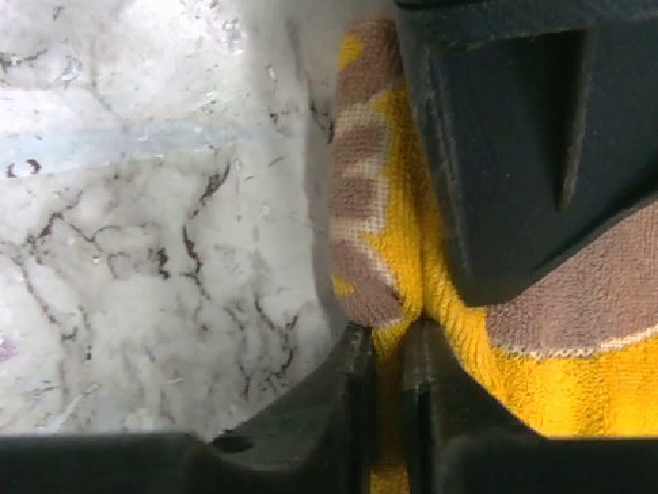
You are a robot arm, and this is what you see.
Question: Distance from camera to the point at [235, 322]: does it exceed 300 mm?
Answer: no

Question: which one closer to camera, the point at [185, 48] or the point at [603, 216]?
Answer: The point at [603, 216] is nearer.

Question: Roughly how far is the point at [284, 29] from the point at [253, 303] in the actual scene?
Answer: About 64 mm, straight-line.

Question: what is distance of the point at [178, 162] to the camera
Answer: Roughly 135 mm.

